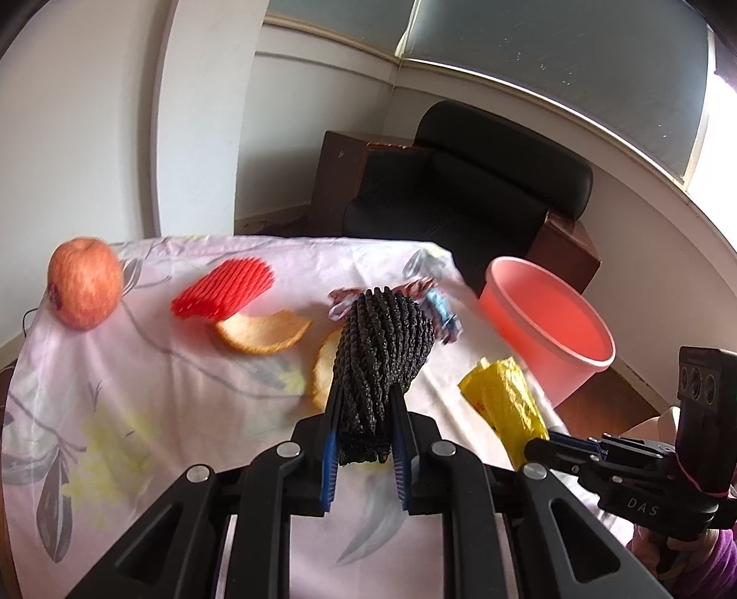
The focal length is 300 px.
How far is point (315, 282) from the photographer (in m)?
0.313

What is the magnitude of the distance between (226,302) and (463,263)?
0.684m

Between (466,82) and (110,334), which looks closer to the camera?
(110,334)

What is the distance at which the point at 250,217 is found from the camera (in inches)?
49.88

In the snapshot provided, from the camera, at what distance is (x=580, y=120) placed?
2.857 feet

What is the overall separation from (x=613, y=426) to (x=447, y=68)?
1.849 meters

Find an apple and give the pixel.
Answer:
[86, 288]

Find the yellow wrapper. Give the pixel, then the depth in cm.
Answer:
(505, 402), 17.5 cm

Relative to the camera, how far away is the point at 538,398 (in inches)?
9.68

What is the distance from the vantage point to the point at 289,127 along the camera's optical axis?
1.128 metres

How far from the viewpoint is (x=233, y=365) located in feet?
0.685

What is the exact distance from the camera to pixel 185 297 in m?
0.202

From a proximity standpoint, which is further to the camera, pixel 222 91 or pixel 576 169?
pixel 576 169

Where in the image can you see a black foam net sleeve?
(381, 348)

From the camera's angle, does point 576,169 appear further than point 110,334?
Yes

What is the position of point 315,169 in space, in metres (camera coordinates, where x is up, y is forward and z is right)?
(0.663, 1.411, -0.268)

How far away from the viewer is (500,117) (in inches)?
43.20

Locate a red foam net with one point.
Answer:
[224,293]

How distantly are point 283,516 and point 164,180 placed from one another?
91.3 centimetres

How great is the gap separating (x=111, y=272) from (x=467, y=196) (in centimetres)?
119.1

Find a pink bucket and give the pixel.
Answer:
[553,329]

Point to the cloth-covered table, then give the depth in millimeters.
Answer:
[151, 402], 161 millimeters

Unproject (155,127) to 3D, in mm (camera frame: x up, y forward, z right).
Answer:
(472, 546, -561)
